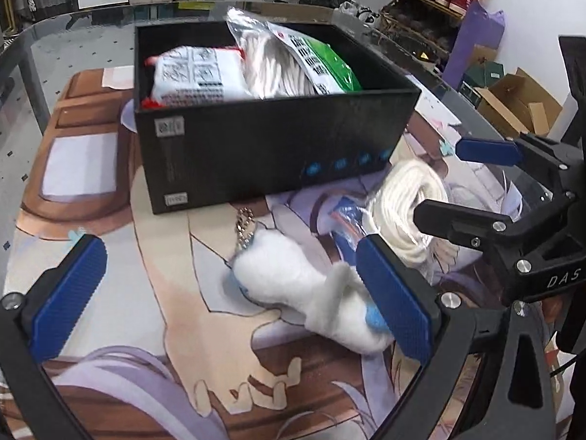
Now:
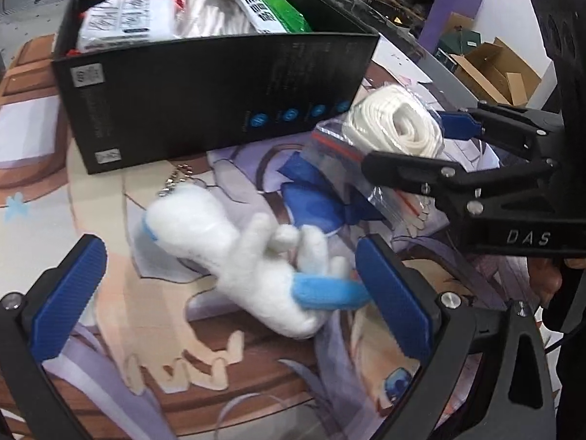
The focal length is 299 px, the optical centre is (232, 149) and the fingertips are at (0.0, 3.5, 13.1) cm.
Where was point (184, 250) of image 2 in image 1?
[276, 296]
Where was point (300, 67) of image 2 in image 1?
[354, 122]
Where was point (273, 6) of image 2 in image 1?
[324, 59]
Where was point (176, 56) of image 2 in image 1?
[253, 113]
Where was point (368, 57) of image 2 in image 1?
[410, 110]
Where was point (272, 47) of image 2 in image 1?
[332, 105]
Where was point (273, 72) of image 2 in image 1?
[331, 127]
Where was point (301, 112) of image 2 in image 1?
[350, 161]
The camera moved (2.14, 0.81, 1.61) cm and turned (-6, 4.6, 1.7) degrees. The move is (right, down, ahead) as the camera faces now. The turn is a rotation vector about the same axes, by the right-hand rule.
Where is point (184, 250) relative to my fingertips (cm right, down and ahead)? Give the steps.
In image 1: (276, 296)
Lens distortion: too large to triangulate
Depth: about 11.3 cm
Right of the camera: about -1.9 cm
Down from the camera: about 4.0 cm
From the fingertips = (right, down, depth) - fingertips = (-1.9, 4.0, 11.3) - (0.0, 3.5, 13.1) = (-1.9, 0.5, -1.8) cm
Between the fingers? yes
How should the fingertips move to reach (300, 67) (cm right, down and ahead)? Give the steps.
In image 1: (354, 122)
Lens distortion: too large to triangulate
Depth: about 15.4 cm
Right of the camera: about 3.7 cm
Down from the camera: about -4.4 cm
From the fingertips = (right, down, depth) - fingertips = (3.7, -4.4, 15.4) - (0.0, 3.5, 13.1) = (3.7, -7.9, 2.3) cm
Between the fingers? no
